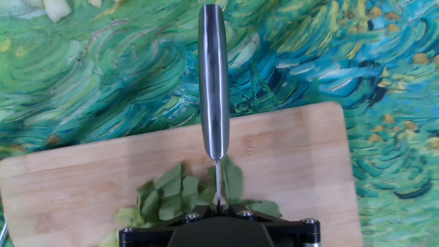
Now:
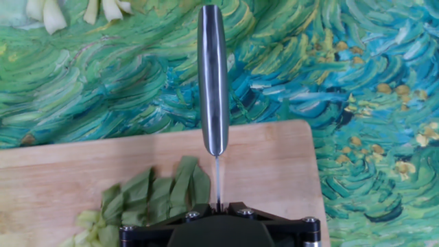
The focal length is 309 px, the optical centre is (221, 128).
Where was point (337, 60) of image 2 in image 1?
[370, 29]
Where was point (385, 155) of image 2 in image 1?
[418, 131]
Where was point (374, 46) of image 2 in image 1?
[412, 10]
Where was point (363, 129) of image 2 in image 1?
[397, 105]
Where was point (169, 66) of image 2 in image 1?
[188, 50]
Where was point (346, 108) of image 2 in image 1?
[379, 84]
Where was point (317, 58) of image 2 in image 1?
[348, 28]
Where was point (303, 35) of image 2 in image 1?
[333, 2]
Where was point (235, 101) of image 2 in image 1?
[261, 85]
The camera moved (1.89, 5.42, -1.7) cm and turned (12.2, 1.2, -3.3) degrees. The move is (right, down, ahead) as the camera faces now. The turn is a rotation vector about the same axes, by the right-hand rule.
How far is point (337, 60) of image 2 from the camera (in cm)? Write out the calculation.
Match in image 1: (370, 29)
Lens distortion: small
Corrected for the turn = (370, 29) rotated by (-12.2, -1.2, 3.3) degrees = (360, 106)
Shift in y = 106 − 60 = 46 px
Pixels from centre = 106 − 128 = -22 px
Depth = (focal length × move down − pixels from centre × move ahead) ÷ shift = (309 × 5.42 − (-22) × (-1.7)) ÷ 46 = (1674.78 − 37.4) ÷ 46 = 1637.38 ÷ 46 = 35.6 cm
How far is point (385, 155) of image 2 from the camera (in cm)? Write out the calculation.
Match in image 1: (418, 131)
Lens distortion: small
Corrected for the turn = (418, 131) rotated by (-12.2, -1.2, 3.3) degrees = (412, 209)
Shift in y = 209 − 155 = 54 px
Pixels from centre = 209 − 128 = 81 px
Depth = (focal length × move down − pixels from centre × move ahead) ÷ shift = (309 × 5.42 − 81 × (-1.7)) ÷ 54 = (1674.78 − (-137.7)) ÷ 54 = 1812.48 ÷ 54 = 33.6 cm
